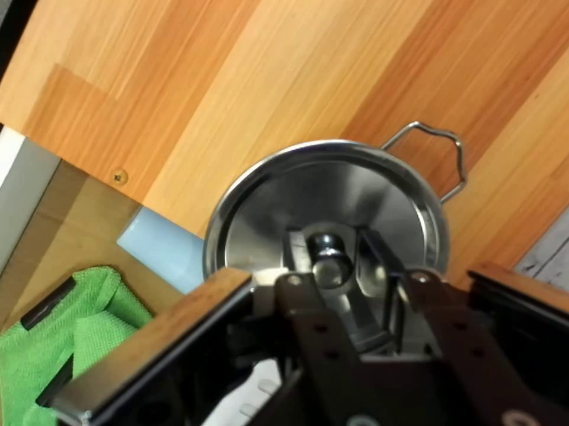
the surface at <517, 22> depth value (m):
0.18
the round knob @ <332, 273> vs the surface at <121, 155> closest:
round knob @ <332, 273>
the round knob @ <332, 273> to the surface at <188, 265> straight line (m):
0.14
the surface at <352, 58> camera range (m):
0.19
depth to the surface at <9, 105> (m):
0.18
